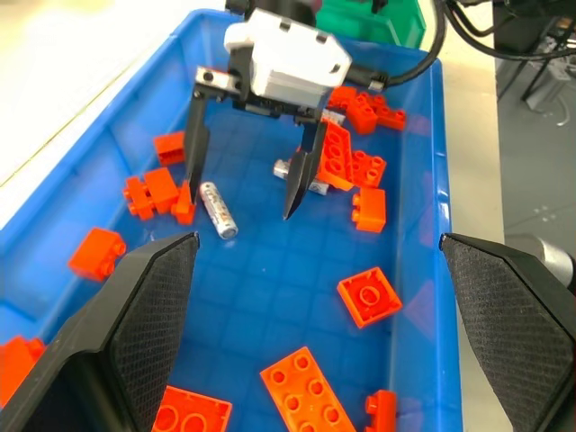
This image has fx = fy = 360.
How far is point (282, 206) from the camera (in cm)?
26.9
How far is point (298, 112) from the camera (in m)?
0.223
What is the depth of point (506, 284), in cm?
7.2
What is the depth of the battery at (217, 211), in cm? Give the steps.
True span ≈ 4.8 cm
Endpoints: (203, 182), (231, 238)
Span in pixels = √((231 - 203)² + (238 - 182)²) = 63 px
Depth = focal length × true span / span in pixels = 360 × 4.8 / 63 = 27.4 cm
